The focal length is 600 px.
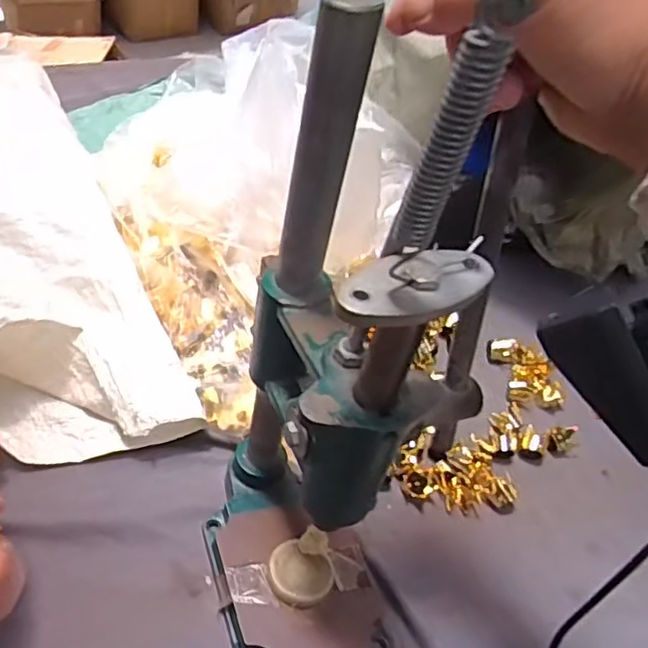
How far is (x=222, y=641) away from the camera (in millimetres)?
420

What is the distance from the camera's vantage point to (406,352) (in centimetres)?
29.1

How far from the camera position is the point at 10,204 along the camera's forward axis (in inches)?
25.08

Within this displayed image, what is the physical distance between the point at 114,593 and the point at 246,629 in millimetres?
109

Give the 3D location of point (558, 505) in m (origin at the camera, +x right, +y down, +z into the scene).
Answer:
(0.207, 0.170, 0.583)

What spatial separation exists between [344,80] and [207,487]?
0.36 metres

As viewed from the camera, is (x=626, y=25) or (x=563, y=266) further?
(x=563, y=266)

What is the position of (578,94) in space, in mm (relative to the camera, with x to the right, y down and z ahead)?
(97, -88, 287)

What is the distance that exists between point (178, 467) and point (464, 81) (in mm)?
427

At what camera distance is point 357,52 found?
0.999ft

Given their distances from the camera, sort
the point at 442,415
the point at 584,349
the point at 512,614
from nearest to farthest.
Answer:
the point at 584,349 < the point at 442,415 < the point at 512,614

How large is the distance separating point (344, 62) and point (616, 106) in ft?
0.37

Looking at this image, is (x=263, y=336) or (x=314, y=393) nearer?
(x=314, y=393)

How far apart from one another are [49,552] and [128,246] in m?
0.34

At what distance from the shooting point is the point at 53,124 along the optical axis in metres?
0.82

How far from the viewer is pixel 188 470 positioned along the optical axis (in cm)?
53.8

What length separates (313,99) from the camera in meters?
0.32

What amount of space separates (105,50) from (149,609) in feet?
6.95

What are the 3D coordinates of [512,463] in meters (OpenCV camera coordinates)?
(0.178, 0.142, 0.624)

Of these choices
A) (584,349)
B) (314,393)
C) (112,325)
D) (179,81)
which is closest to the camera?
(584,349)

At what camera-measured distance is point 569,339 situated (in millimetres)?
264

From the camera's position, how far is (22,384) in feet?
1.84

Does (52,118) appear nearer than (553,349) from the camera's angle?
No
